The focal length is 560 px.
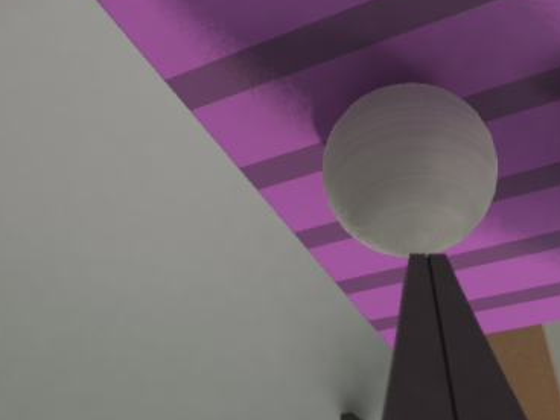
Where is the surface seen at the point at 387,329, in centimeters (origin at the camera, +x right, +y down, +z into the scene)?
(7.6, 8.5, 39.5)

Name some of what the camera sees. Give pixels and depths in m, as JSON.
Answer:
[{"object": "ball", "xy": [410, 169], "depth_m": 0.182}]

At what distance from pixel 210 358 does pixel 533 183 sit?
229.2 centimetres

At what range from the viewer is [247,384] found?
2647 mm

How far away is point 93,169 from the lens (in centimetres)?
150.8

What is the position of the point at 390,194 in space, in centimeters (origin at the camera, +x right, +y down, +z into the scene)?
(3.7, -0.5, 18.6)

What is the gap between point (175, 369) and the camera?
2532 mm

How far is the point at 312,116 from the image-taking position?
24.1 centimetres

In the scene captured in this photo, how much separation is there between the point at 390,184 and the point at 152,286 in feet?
6.12

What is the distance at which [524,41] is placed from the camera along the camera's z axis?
0.20 metres

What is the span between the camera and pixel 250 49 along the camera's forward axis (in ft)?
0.71

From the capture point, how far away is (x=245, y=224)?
1.66 m

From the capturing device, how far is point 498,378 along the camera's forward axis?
8.0 cm
